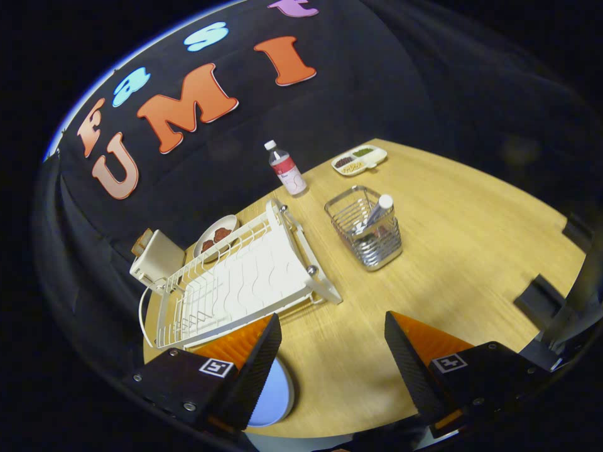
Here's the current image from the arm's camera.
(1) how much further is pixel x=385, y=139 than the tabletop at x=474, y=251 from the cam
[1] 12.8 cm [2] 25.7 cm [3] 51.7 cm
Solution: [3] 51.7 cm
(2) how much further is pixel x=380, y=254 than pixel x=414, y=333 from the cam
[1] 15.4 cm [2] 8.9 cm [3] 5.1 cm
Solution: [1] 15.4 cm
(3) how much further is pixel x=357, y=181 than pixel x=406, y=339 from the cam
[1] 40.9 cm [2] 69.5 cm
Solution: [1] 40.9 cm
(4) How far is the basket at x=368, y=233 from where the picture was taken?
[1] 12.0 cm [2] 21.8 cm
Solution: [2] 21.8 cm
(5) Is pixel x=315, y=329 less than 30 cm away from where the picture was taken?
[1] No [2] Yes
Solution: [2] Yes
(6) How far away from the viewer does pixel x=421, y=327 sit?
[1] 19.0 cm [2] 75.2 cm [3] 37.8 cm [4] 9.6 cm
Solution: [4] 9.6 cm
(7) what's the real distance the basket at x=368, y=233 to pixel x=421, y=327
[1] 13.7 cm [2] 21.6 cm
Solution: [1] 13.7 cm
